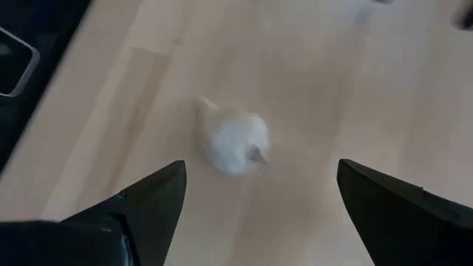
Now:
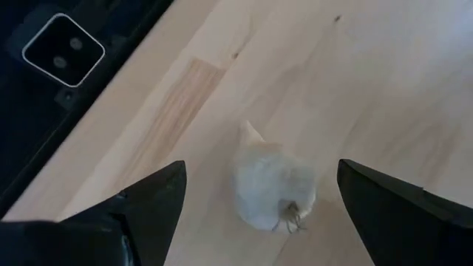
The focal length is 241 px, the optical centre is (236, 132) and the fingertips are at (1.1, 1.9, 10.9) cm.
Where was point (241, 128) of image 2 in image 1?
[199, 104]
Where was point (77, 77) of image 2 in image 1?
[12, 85]
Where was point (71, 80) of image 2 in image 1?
[5, 88]
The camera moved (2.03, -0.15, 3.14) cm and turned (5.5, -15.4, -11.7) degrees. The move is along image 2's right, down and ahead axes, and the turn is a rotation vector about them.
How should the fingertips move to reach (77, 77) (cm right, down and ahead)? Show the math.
Same point in image 1: (12, 85)
Lens distortion: small
With the camera's turn undone = (12, 85) rotated by (-5.5, 15.4, 11.7) degrees = (122, 84)
Disparity in x = 122 - 77 = 45 px
Pixels from centre = 122 - 236 = -114 px
Depth = (focal length · move right - pixels from centre · move ahead) / disparity = (241 · 2.03 - (-114) · 3.14) / 45 = (489.23 - (-357.96)) / 45 = 847.19 / 45 = 18.8 cm
Right of the camera ≈ -12.6 cm
Down from the camera ≈ -4.3 cm
From the fingertips = (right, down, depth) - fingertips = (-12.6, -4.3, 18.8) - (1.1, 1.9, 10.9) = (-13.7, -6.2, 7.9) cm
Between the fingers? no
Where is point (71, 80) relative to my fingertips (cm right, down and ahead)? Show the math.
Same point in image 1: (5, 88)
Lens distortion: small
With the camera's turn undone = (5, 88) rotated by (-5.5, 15.4, 11.7) degrees = (116, 86)
Disparity in x = 116 - 71 = 45 px
Pixels from centre = 116 - 236 = -120 px
Depth = (focal length · move right - pixels from centre · move ahead) / disparity = (241 · 2.03 - (-120) · 3.14) / 45 = (489.23 - (-376.8)) / 45 = 866.03 / 45 = 19.2 cm
Right of the camera ≈ -13.4 cm
Down from the camera ≈ -4.2 cm
From the fingertips = (right, down, depth) - fingertips = (-13.4, -4.2, 19.2) - (1.1, 1.9, 10.9) = (-14.5, -6.1, 8.3) cm
Between the fingers? no
